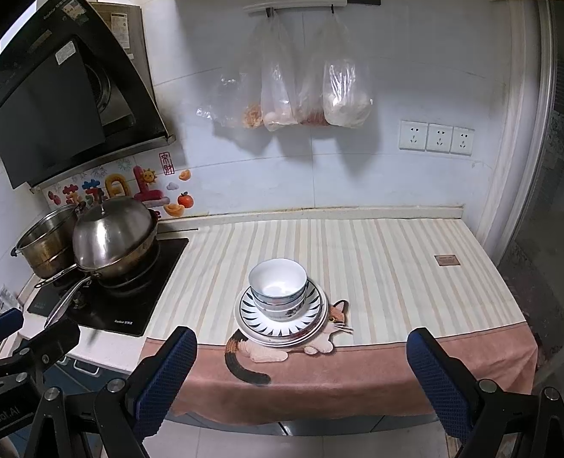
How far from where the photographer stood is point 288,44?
57.2cm

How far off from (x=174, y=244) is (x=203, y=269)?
21.0 centimetres

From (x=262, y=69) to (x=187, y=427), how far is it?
1.504 metres

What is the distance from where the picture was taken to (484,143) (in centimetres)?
69.0

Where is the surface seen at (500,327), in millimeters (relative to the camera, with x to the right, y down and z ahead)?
(551, 234, 459)

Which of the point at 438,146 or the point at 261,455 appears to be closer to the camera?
the point at 438,146

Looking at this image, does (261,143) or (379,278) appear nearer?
(379,278)

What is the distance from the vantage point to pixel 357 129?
0.737 meters

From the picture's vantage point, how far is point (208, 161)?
82.9 cm

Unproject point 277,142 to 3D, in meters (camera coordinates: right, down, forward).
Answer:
(-0.015, -0.267, 0.781)

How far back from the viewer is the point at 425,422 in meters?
0.843

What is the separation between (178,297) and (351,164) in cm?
65.9

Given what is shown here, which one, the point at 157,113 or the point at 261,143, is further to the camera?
the point at 261,143

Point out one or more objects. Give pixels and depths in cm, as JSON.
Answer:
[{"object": "worktop", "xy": [409, 272], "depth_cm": 66.9}]

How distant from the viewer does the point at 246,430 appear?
0.905 meters

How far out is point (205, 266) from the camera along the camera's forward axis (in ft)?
2.567

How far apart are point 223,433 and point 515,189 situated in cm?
158.1

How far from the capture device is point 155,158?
2.698 feet
